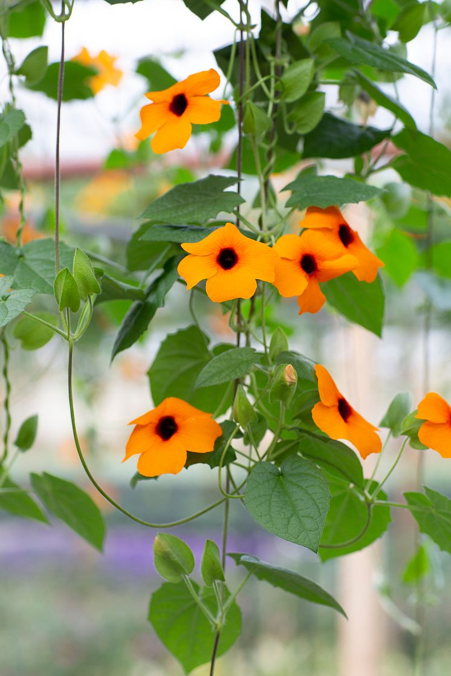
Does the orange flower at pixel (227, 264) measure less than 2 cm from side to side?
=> No.
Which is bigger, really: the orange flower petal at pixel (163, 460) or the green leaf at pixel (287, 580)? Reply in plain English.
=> That would be the green leaf.
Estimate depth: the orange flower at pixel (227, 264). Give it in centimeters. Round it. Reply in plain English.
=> The depth is 42 cm.
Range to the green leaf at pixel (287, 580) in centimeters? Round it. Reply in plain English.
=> About 47 cm.
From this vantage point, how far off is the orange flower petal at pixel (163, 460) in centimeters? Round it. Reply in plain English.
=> Somewhere near 43 cm.
